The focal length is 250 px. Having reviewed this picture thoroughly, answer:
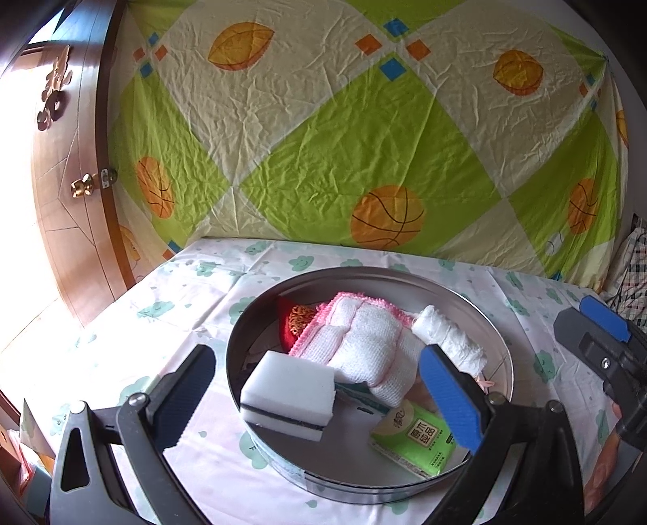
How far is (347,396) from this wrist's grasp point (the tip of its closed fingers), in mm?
90

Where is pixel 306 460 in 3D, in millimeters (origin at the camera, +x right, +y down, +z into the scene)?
(-8, 148, 158)

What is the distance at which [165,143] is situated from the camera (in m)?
0.427

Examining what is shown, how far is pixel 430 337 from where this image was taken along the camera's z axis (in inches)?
7.80

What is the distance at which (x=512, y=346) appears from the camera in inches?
10.27

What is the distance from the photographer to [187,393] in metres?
0.078

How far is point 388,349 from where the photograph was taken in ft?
0.602

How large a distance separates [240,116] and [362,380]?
47.8 cm

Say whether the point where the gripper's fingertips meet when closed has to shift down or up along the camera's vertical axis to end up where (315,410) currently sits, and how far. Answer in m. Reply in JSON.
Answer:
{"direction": "down", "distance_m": 0.043}

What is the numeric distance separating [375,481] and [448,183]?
18.17 inches

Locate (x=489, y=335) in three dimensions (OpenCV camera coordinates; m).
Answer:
(0.185, 0.064, 0.212)

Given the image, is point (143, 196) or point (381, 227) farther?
point (143, 196)

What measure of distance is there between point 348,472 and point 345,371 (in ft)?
0.289

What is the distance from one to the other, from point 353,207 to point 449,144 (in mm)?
222

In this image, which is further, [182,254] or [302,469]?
[182,254]

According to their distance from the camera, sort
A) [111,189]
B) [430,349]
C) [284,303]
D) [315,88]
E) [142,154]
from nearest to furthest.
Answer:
[430,349]
[284,303]
[315,88]
[142,154]
[111,189]

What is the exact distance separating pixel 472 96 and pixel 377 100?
0.607 feet

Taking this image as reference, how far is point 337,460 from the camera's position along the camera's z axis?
159mm

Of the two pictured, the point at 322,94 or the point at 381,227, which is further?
the point at 381,227

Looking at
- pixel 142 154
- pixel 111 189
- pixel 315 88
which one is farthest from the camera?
pixel 111 189

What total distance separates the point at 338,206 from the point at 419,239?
0.180 meters

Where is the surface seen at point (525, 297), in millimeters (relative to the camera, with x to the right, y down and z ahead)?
(425, 42, 369)

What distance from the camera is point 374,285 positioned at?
1.055 ft

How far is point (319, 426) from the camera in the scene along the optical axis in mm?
128

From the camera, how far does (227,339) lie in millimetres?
286

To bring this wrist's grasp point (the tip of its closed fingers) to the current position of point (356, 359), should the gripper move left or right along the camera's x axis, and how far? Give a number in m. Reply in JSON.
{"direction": "right", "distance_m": 0.030}

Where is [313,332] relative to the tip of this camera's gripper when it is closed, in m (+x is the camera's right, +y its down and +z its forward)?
(-0.002, 0.012, 0.070)
